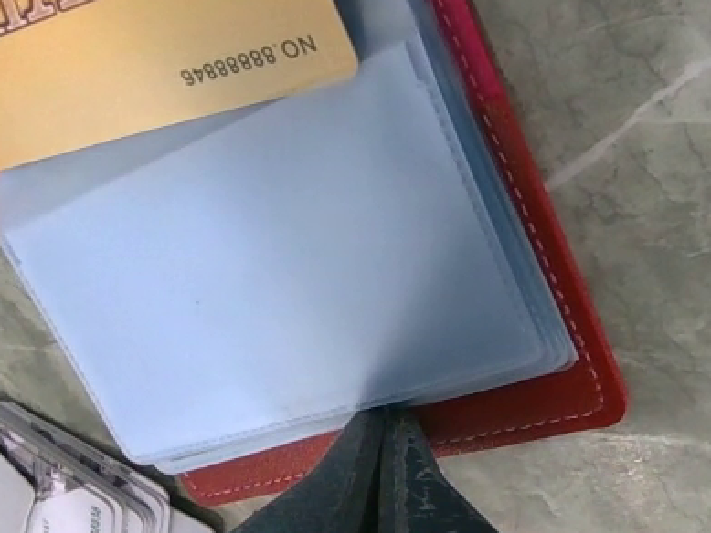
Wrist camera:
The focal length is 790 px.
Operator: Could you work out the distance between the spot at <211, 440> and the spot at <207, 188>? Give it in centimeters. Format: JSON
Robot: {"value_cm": 5.1}
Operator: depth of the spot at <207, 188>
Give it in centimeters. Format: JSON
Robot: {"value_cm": 13.1}
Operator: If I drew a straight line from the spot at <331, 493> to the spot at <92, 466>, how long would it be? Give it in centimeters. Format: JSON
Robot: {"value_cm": 11.8}
